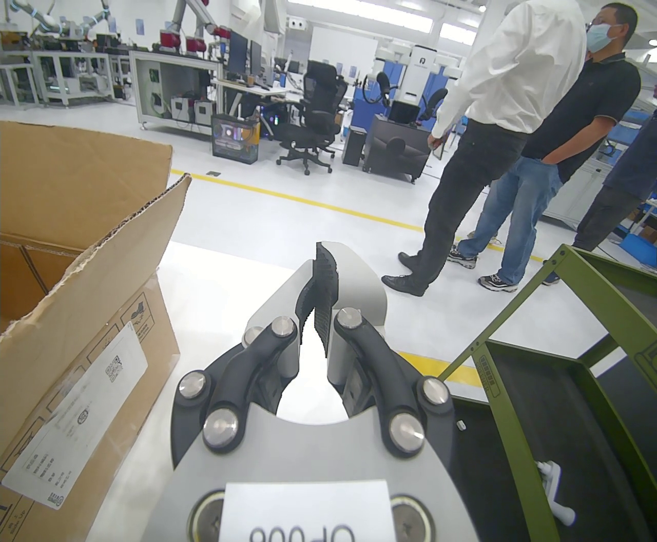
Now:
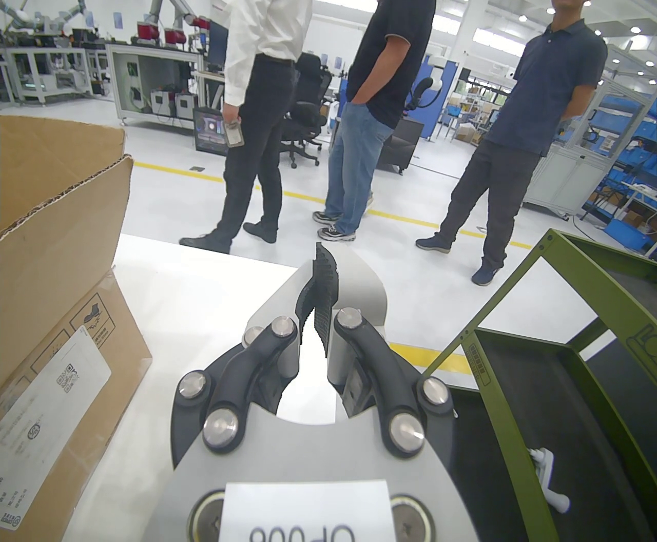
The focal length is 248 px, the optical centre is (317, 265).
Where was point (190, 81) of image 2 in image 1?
[208, 88]
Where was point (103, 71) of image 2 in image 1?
[125, 76]
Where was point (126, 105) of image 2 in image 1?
[147, 110]
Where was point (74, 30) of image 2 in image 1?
[98, 35]
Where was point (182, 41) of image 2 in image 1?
[203, 49]
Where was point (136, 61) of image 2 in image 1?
[158, 68]
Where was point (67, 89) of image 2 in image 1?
[90, 92]
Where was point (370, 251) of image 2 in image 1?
[382, 259]
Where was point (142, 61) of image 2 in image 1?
[164, 68]
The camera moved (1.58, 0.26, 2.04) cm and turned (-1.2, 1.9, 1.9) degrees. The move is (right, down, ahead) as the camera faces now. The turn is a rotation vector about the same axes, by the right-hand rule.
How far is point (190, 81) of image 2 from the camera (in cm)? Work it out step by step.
Match in image 1: (208, 88)
Lens distortion: too large to triangulate
Depth: about 313.3 cm
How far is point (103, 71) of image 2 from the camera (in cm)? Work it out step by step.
Match in image 1: (125, 76)
Lens distortion: too large to triangulate
Depth: about 375.7 cm
